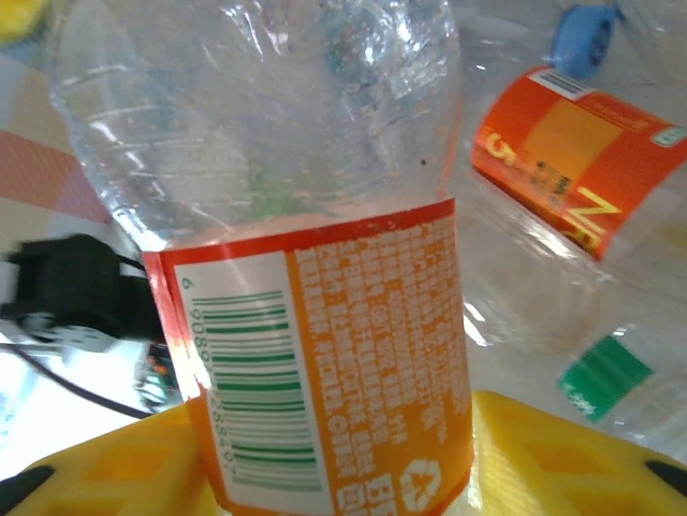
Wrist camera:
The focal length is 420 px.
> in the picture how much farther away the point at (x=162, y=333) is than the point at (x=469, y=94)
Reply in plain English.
Relative to the camera, the point at (x=162, y=333) is deeper than the point at (x=469, y=94) by 0.154 meters.
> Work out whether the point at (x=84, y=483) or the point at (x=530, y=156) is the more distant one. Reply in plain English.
Between the point at (x=84, y=483) and the point at (x=530, y=156), the one lying at greater depth is the point at (x=530, y=156).
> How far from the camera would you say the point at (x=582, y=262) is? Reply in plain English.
The camera is separated from the point at (x=582, y=262) by 0.208 meters.
